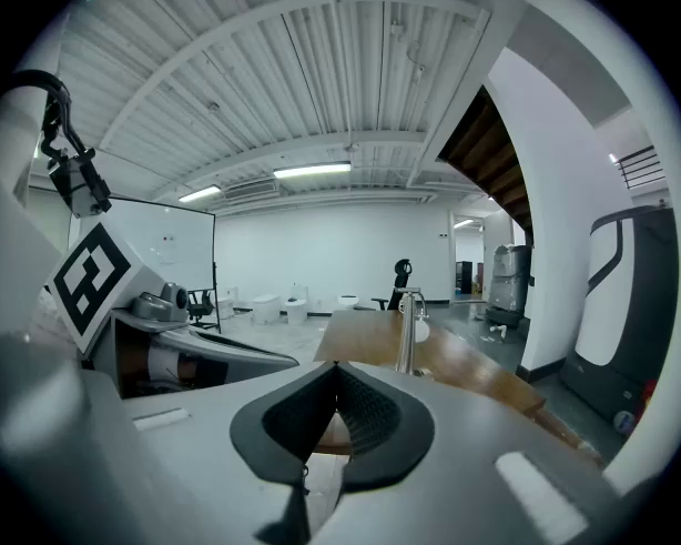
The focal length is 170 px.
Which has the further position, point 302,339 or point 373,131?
point 302,339

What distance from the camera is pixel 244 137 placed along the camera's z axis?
174.2 centimetres

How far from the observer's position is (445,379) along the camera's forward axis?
1.208 feet

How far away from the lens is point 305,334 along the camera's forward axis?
2579mm

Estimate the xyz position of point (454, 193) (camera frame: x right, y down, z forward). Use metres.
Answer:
(2.461, -1.711, 3.053)

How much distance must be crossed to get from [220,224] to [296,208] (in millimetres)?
2081

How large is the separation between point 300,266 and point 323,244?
0.675m

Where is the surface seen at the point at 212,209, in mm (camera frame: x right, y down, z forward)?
(-3162, -1583, 3408)

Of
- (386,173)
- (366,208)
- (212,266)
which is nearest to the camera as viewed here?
(212,266)

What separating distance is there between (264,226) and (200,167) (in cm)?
177.5

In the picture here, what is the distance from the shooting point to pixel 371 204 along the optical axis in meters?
3.363

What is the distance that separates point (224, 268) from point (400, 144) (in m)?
4.297

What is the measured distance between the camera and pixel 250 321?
3.073 m

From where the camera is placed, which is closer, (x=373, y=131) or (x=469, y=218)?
(x=373, y=131)

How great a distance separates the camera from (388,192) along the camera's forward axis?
9.777 ft

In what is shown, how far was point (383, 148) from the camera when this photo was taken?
211.5 centimetres

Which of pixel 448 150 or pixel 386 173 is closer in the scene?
pixel 448 150

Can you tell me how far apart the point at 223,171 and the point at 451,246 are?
14.915 feet

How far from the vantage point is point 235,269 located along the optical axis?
3560mm

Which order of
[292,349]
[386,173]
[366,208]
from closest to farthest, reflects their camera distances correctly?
[292,349] < [386,173] < [366,208]

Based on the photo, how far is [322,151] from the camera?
7.266ft

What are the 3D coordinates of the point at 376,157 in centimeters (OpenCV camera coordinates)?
(57.4, -182.6, 233.0)

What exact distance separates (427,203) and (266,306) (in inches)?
156.06
